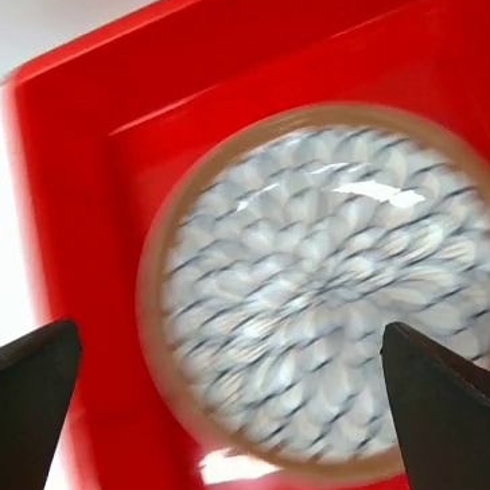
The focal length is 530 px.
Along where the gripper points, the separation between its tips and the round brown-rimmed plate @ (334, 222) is 143 millimeters.
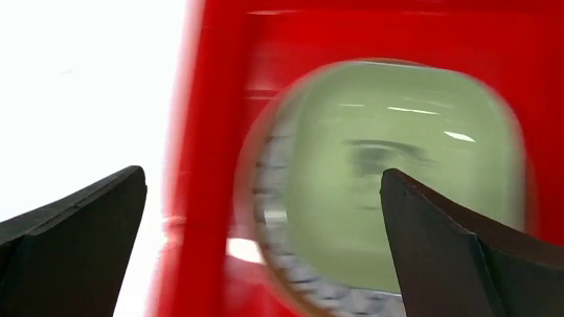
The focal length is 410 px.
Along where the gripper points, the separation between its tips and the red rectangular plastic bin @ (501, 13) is 218 millimeters.
